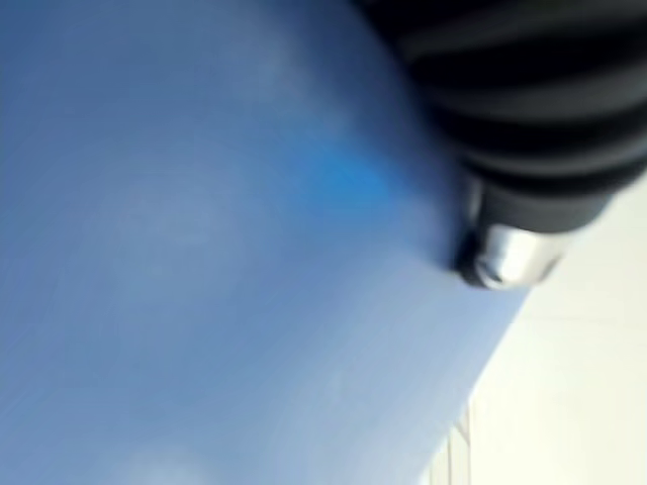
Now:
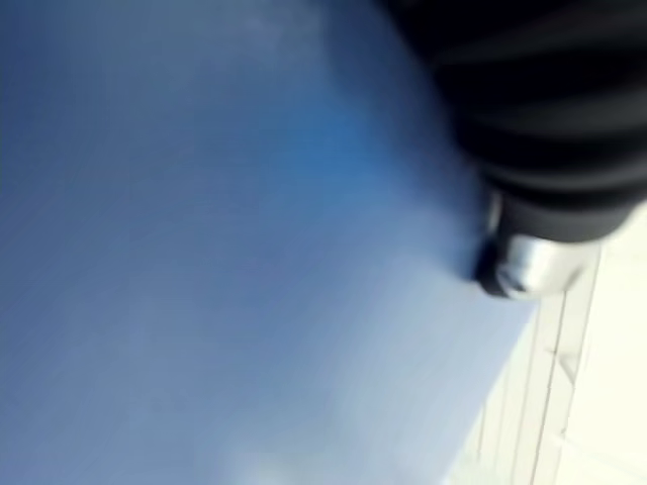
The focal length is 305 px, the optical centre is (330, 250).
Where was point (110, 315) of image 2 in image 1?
out of view
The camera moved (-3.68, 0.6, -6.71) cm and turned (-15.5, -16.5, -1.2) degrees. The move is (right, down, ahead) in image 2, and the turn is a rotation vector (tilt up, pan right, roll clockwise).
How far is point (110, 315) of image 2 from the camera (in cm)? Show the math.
In image 1: out of view, so can't triangulate
Estimated depth ~ 7.4 cm
